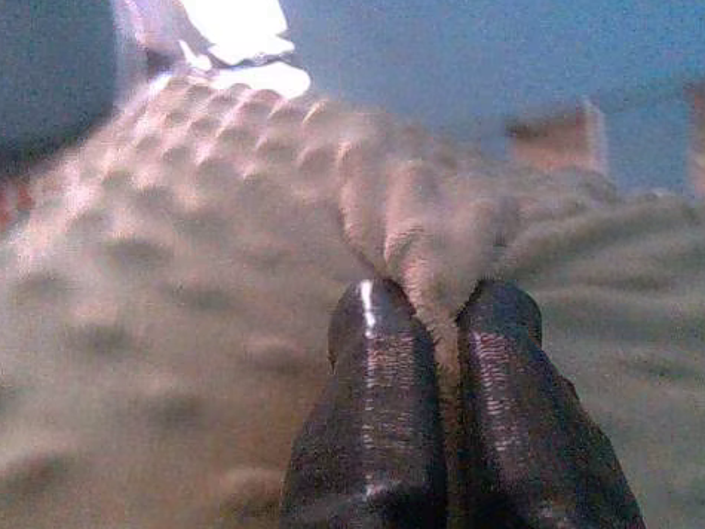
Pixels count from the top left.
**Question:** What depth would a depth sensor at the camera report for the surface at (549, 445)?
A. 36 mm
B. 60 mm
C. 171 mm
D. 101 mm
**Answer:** B

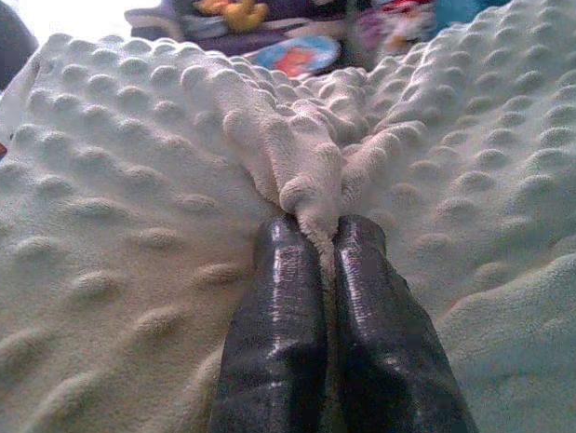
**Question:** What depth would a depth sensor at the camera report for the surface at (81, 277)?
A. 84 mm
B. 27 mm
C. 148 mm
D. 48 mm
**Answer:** A

